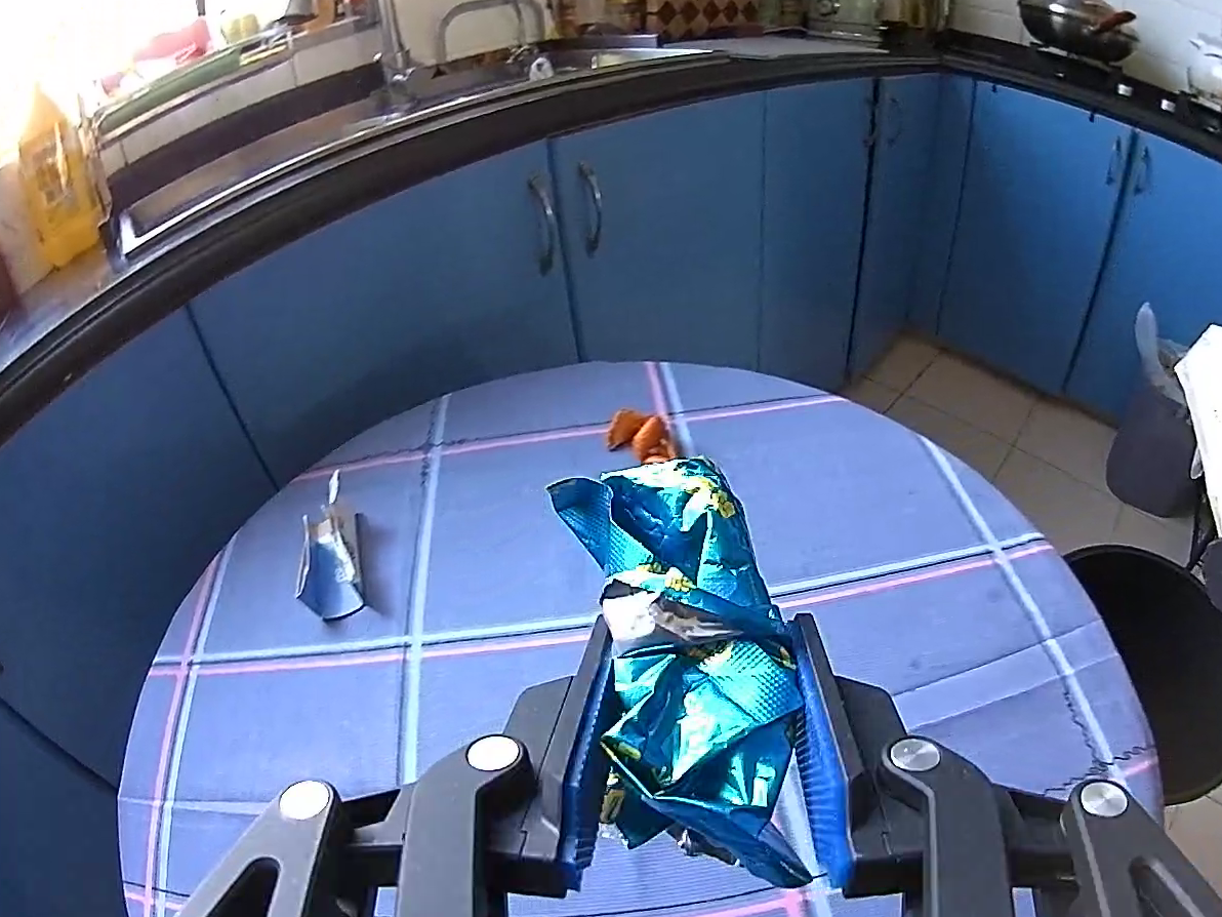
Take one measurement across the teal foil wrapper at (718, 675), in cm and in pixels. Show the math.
Physical size ≈ 2.9 cm
Edges: (618, 693), (793, 663)
Apparent size = √((793 - 618)² + (693 - 663)²) = 178 px
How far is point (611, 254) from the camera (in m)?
0.68
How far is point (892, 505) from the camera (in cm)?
37.1
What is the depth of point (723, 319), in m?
0.92
